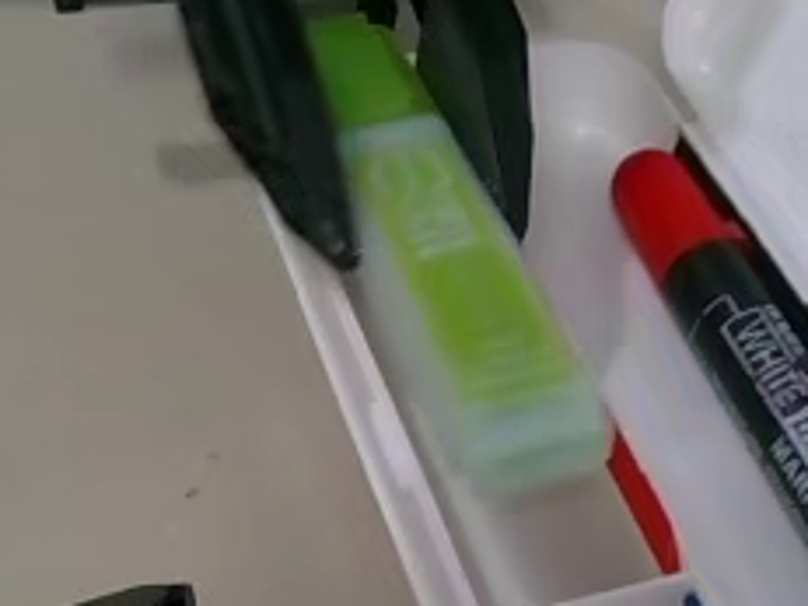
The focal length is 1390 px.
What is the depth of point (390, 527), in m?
0.235
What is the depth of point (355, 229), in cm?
24.6
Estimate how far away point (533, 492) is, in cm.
24.8
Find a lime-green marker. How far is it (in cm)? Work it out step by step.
Position in the image: (473, 341)
Edges: (363, 296), (500, 219)
Apparent size = √((500 - 363)² + (296 - 219)²) = 157 px
Real size ≈ 2.8 cm
Distance = focal length · real size / apparent size = 1390 · 2.8 / 157 = 24.8 cm
